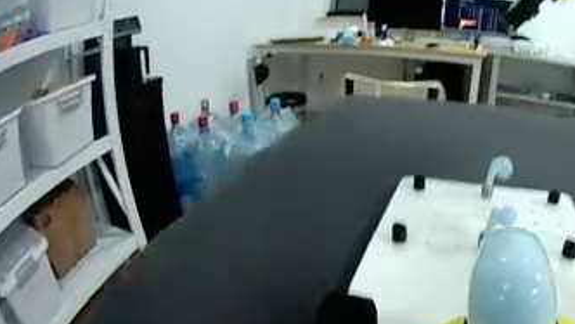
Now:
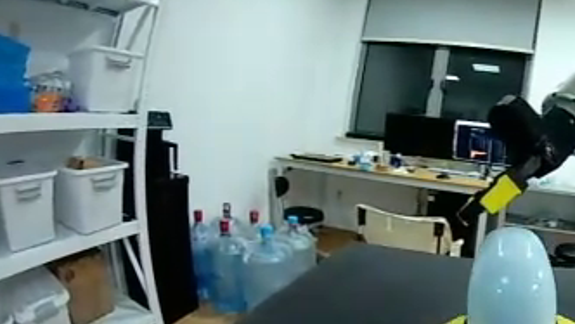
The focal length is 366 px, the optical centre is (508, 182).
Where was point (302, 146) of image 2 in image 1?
[281, 31]
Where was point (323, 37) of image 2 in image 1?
out of view
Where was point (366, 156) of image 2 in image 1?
[349, 32]
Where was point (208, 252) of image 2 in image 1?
[187, 153]
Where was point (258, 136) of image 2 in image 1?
[235, 25]
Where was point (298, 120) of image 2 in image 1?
[276, 4]
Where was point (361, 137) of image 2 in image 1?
[343, 14]
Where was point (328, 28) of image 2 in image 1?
out of view
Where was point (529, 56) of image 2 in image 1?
out of view
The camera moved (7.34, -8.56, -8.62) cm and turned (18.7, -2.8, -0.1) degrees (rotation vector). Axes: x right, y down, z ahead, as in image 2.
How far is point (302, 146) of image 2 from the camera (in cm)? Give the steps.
Match in image 1: (281, 31)
Lens distortion: too large to triangulate
Estimated depth ≈ 274.8 cm
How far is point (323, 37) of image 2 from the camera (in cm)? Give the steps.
Match in image 1: out of view, so can't triangulate
Estimated depth ≈ 274.6 cm
